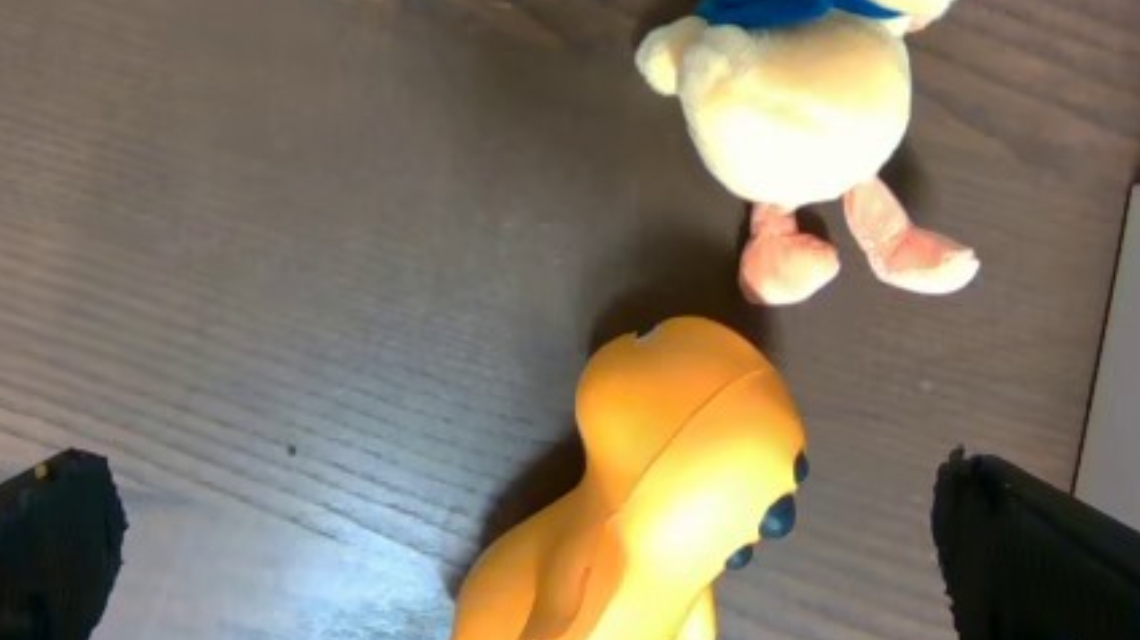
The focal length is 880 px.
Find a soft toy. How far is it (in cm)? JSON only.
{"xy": [783, 68], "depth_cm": 24.1}
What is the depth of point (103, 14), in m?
0.303
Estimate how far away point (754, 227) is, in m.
0.288
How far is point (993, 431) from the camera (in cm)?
29.4
